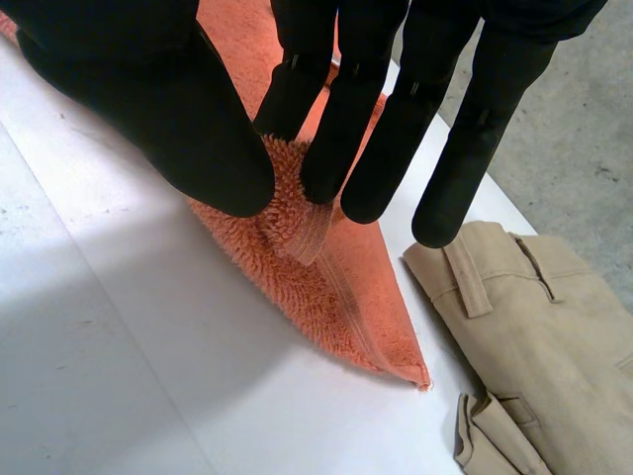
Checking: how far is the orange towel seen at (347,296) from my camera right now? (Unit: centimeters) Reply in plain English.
About 18.2 centimeters from the camera.
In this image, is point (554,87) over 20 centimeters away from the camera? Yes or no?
yes
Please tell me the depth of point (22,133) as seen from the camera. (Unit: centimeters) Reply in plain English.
About 15.1 centimeters.
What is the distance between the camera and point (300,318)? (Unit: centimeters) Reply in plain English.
Point (300,318) sits about 17.4 centimeters away.
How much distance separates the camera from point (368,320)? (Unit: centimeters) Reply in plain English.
About 18.5 centimeters from the camera.
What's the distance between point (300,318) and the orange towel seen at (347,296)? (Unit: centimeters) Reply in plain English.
My estimate is 2.5 centimeters.
